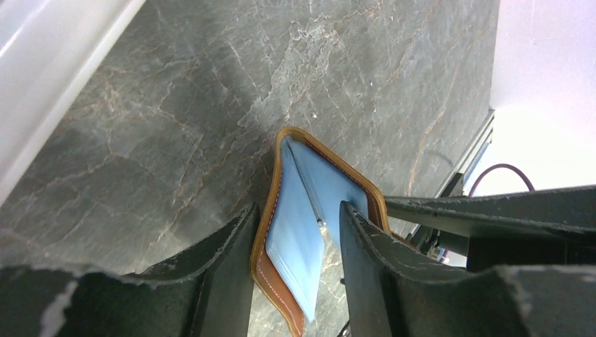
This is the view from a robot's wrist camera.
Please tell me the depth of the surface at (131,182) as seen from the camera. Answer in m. ~0.125m
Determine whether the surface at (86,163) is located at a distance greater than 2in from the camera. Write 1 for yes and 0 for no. 1
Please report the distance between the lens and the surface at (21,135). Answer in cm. ~7.1cm
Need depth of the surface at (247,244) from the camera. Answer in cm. ~11.3cm
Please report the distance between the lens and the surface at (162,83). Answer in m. ~0.126m
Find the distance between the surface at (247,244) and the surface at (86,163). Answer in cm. ~6.7cm
